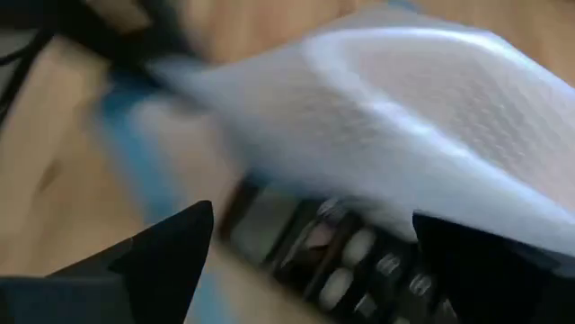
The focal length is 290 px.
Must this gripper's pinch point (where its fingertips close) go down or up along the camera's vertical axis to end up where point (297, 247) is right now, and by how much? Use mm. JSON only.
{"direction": "down", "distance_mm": 29}

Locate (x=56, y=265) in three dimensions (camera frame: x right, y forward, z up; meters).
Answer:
(-0.145, 0.180, -0.064)

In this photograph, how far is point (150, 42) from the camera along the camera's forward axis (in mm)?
72

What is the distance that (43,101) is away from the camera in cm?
23.2

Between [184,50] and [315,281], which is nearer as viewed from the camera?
[184,50]

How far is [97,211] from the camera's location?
19.1 cm

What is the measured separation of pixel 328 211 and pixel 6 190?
226 millimetres

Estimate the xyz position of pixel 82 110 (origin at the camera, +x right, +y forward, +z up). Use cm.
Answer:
(-16.0, 22.4, 4.1)

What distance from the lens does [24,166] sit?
8.31 inches

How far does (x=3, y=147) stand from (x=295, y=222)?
231 millimetres

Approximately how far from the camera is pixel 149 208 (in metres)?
0.187

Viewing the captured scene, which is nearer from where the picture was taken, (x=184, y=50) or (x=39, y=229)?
(x=184, y=50)

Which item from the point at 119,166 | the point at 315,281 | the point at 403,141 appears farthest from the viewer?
the point at 119,166

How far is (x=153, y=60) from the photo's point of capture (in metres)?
0.074

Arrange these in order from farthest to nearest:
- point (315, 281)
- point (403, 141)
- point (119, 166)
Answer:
point (119, 166), point (315, 281), point (403, 141)

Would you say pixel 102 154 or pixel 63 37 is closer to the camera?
pixel 63 37

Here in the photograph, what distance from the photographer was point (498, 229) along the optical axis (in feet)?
0.231

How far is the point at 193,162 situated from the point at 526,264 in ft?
0.585

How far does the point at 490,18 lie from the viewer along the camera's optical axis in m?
0.215

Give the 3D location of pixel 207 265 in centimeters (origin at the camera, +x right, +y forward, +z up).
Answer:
(-4.7, 16.9, -6.0)

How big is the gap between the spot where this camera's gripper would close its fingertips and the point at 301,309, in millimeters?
75

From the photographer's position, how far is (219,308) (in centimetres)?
16.0

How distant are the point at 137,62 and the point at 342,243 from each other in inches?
5.27

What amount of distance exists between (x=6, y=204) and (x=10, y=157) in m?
0.038

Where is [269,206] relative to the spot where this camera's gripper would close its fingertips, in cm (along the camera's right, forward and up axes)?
(-2.2, 6.8, -0.8)

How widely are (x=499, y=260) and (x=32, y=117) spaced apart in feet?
0.995

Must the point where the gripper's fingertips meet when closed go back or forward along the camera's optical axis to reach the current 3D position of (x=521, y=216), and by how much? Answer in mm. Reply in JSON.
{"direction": "back", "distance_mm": 42}
